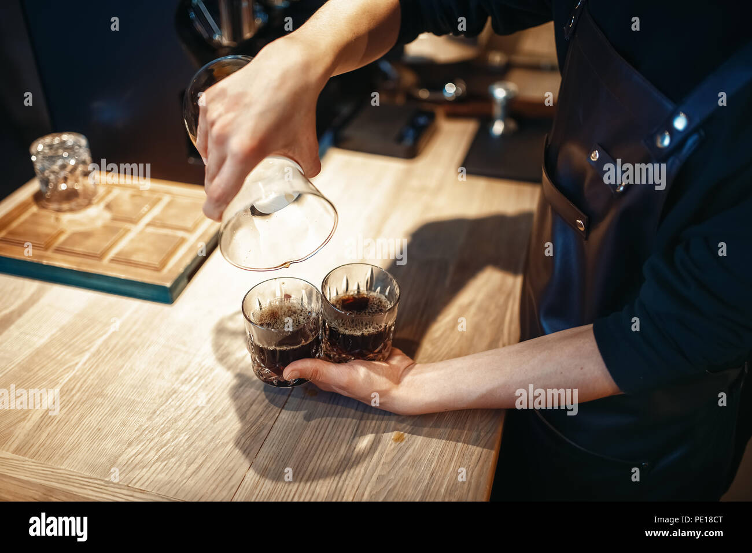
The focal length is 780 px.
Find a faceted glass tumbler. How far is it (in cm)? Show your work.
Pixel: (282, 327)
Edges: (275, 385), (288, 277)
Size in pixels = √((288 - 275)² + (385 - 277)²) = 109 px
Real size ≈ 10.4 cm
Distance from the camera = focal length × real size / size in pixels = 780 × 10.4 / 109 = 74.4 cm
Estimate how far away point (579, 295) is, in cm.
74.6
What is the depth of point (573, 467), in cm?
81.6
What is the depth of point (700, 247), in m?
0.612
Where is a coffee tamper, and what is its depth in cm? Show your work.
Pixel: (501, 107)
Edges: (501, 135), (502, 80)
Size in pixels = √((502 - 501)² + (135 - 80)²) = 55 px
Real size ≈ 8.6 cm
Distance from the camera = focal length × real size / size in pixels = 780 × 8.6 / 55 = 122.0 cm
